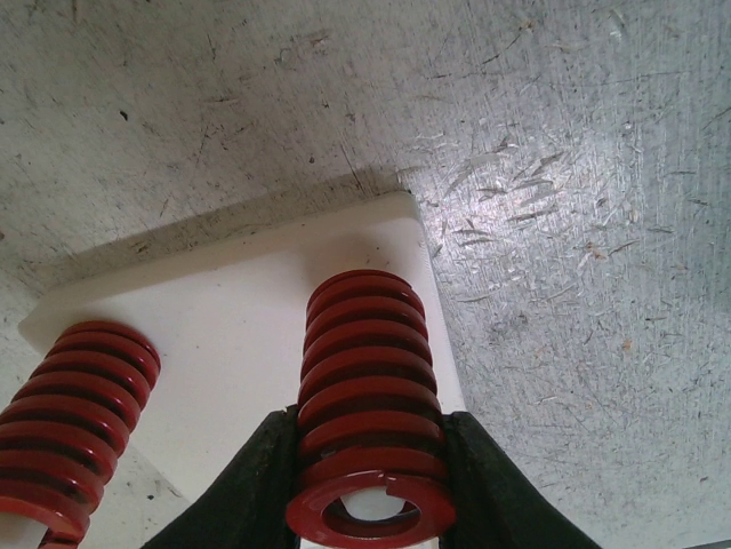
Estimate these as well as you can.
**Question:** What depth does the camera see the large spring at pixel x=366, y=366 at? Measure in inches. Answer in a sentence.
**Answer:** Along the camera's viewing axis, the large spring at pixel x=366, y=366 is 3.5 in out.

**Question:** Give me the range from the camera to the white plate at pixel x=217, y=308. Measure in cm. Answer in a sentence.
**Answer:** The range from the camera to the white plate at pixel x=217, y=308 is 12.6 cm.

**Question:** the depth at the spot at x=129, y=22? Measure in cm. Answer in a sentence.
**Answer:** From the lens, the spot at x=129, y=22 is about 9.6 cm away.

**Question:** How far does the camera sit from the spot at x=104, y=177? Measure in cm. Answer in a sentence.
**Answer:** The distance from the camera to the spot at x=104, y=177 is 11.7 cm.

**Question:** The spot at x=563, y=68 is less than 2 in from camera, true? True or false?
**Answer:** False

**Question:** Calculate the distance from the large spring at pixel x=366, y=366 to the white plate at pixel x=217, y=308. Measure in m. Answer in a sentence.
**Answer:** The white plate at pixel x=217, y=308 lies at a distance from the large spring at pixel x=366, y=366 of about 0.057 m.

